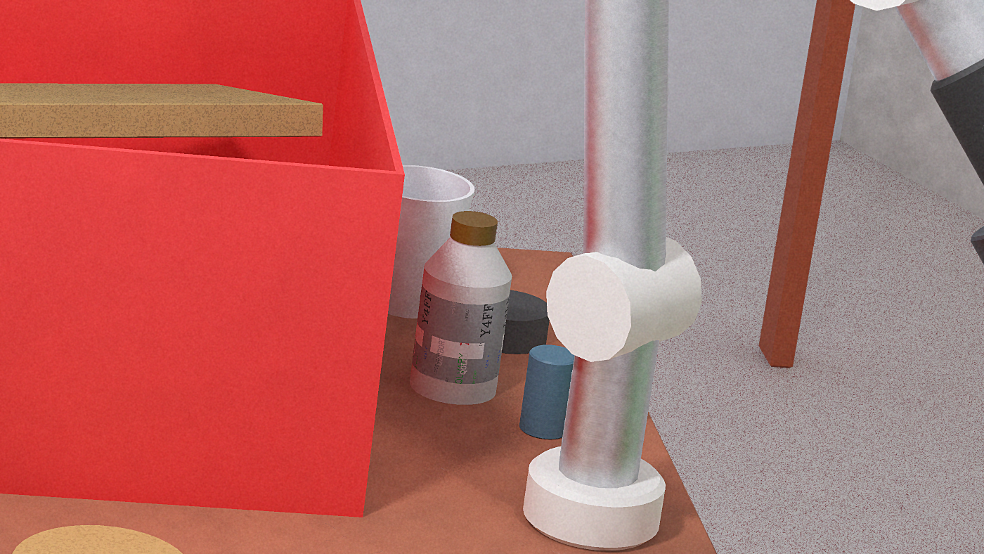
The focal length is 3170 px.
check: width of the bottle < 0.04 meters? no
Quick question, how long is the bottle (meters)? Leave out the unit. 0.13
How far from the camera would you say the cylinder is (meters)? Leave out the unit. 2.05
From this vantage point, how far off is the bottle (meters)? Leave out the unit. 2.07
